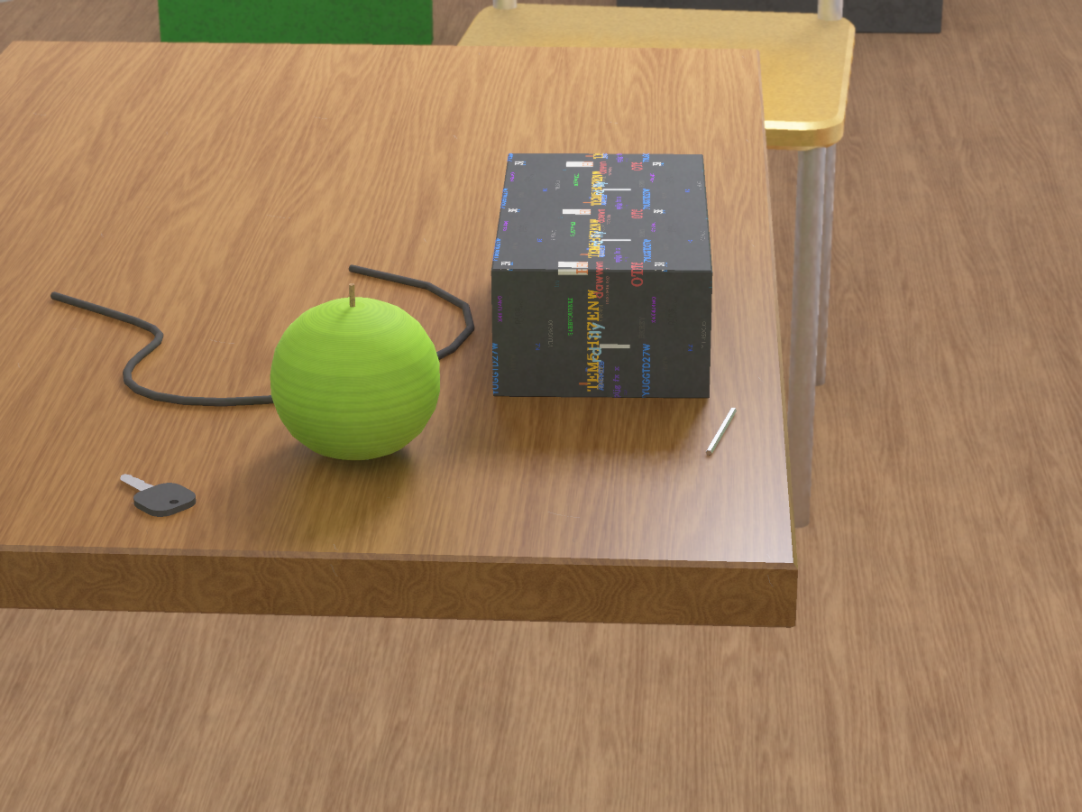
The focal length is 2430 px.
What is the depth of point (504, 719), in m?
2.289
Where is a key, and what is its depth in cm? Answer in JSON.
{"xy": [159, 496], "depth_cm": 102.9}
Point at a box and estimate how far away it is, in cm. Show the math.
Pixel: (602, 277)
Endpoints: (491, 274), (711, 276)
Span in the image = √((711 − 491)² + (276 − 274)²) = 220 px
Real span ≈ 10.0 cm
Distance = focal length × real span ÷ span in the image = 2430 × 10.0 ÷ 220 = 110.5 cm
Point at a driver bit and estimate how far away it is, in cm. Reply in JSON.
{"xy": [720, 431], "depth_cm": 108.5}
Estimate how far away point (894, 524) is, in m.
2.646
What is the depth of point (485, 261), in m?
1.285
